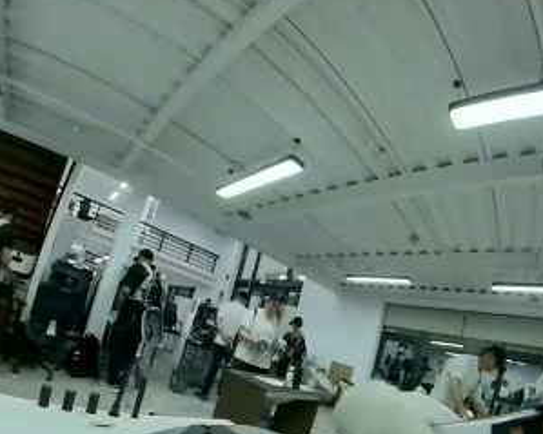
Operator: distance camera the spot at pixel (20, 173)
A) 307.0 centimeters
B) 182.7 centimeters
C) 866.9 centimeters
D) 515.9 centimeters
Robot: A) 307.0 centimeters
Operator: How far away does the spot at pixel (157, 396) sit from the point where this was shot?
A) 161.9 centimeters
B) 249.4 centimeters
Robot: B) 249.4 centimeters
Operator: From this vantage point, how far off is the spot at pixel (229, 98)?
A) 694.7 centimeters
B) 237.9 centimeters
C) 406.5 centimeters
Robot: B) 237.9 centimeters
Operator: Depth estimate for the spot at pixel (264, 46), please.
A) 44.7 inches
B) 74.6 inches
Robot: B) 74.6 inches
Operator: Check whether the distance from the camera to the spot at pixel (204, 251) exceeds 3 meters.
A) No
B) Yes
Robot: B) Yes
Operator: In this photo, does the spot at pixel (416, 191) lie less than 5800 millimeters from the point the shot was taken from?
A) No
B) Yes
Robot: B) Yes
